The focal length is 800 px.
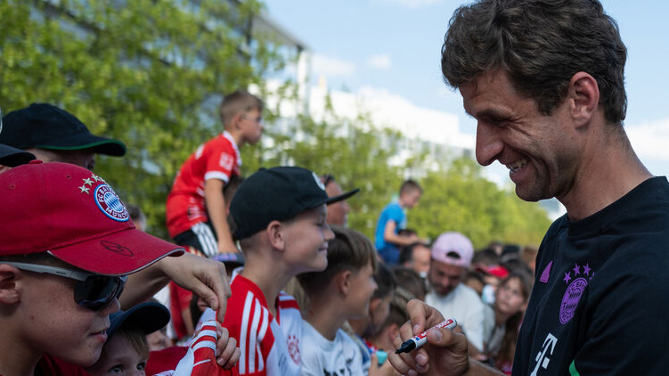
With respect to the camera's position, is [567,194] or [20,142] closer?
[567,194]

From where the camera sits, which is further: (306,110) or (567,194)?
(306,110)

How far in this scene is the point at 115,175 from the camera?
22.6 meters

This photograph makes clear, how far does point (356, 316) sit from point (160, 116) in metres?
22.2

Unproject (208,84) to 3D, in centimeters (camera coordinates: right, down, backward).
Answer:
(-420, -346, -2722)

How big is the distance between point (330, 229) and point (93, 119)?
16.5m

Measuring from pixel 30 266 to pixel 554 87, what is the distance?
1.37 m

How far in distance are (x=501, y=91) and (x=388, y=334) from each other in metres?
3.39

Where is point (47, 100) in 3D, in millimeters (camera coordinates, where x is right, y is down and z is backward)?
(-6272, -1913, -18075)

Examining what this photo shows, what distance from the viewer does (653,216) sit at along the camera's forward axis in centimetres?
186

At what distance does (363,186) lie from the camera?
3864 cm

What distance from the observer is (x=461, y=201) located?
200 feet

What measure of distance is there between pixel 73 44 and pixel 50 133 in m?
18.2

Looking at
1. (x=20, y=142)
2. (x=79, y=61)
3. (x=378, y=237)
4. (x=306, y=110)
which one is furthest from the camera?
(x=306, y=110)

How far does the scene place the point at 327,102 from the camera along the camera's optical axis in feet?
122

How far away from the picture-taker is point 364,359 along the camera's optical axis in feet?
14.5

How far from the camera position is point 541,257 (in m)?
2.43

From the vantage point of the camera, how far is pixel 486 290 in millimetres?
9497

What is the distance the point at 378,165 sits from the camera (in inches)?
1551

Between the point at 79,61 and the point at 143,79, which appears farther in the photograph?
the point at 143,79

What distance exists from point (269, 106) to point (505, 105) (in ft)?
96.4

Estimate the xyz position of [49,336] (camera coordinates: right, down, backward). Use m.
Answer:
(-0.69, 0.36, -1.99)

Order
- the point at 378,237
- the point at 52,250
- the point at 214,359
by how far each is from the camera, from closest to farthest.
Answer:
the point at 52,250, the point at 214,359, the point at 378,237
